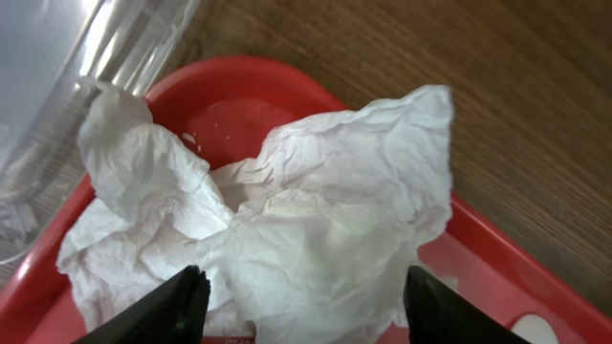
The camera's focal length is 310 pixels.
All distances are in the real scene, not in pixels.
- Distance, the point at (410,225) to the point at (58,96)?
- Between the point at (410,225) and the point at (58,96), the distance is 14.8 centimeters.
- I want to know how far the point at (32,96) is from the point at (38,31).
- The real-world distance between the point at (32,96) and the point at (38,31) is approximately 2.4 centimeters.
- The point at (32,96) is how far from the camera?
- The camera sees the point at (32,96) at a depth of 11.7 centimeters.
